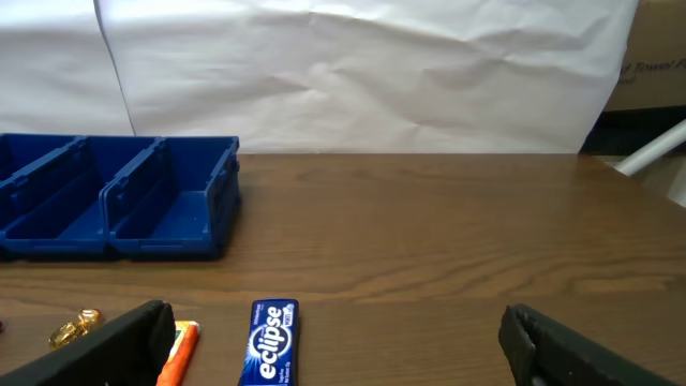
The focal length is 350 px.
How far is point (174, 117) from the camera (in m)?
0.561
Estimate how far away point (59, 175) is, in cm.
39.4
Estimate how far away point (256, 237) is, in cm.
40.7
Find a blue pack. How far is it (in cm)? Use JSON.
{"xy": [272, 337], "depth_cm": 26.2}
